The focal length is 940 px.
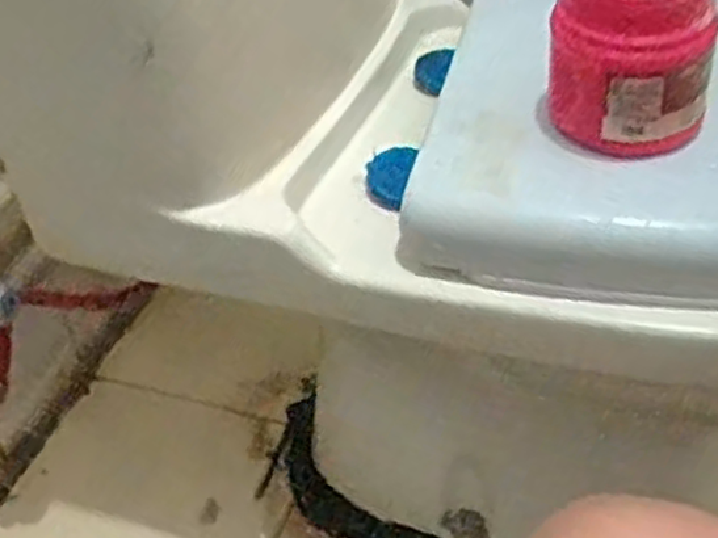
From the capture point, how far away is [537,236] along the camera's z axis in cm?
57.5

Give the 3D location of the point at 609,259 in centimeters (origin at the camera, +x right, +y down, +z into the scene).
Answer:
(15.4, -0.6, 56.6)

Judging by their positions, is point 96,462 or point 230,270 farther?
point 96,462

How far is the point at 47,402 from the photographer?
107.1cm

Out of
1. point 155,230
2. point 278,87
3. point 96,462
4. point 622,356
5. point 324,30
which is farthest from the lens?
point 96,462

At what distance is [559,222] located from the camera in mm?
573

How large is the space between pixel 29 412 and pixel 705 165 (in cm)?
77.9

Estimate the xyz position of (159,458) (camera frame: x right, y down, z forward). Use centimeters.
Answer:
(-21.5, 20.5, 102.6)

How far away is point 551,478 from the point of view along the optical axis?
809 millimetres

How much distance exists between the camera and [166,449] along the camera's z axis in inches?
40.82

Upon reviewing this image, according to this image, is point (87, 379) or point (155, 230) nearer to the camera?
point (155, 230)

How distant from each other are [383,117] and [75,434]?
53.9cm

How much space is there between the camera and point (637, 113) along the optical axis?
562 millimetres

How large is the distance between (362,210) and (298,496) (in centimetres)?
40.7

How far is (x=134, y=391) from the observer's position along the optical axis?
109.4 centimetres

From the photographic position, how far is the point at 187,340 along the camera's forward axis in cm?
111.3

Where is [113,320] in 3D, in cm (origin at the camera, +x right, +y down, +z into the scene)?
(-28.9, 6.1, 112.2)

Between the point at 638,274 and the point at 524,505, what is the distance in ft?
1.150

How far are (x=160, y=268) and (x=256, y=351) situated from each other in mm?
423

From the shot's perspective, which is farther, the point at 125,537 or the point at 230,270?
the point at 125,537

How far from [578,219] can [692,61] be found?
0.115m

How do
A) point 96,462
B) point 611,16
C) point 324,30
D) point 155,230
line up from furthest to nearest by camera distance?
point 96,462
point 324,30
point 155,230
point 611,16

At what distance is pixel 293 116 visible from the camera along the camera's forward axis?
0.776m
